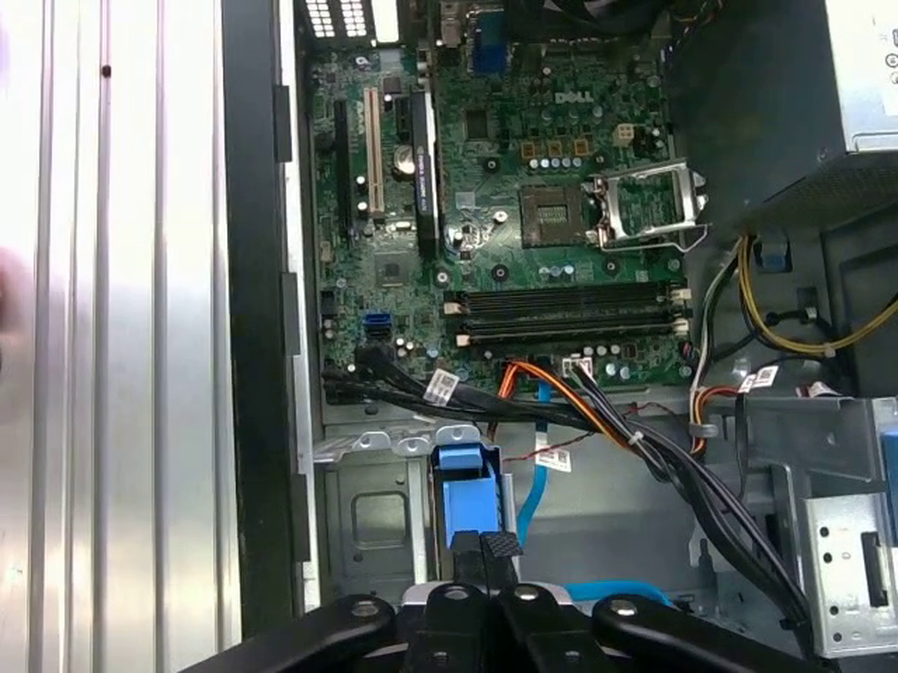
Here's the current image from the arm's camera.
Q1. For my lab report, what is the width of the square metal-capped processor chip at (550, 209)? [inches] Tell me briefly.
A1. In reality, the square metal-capped processor chip at (550, 209) is 1.6 inches wide.

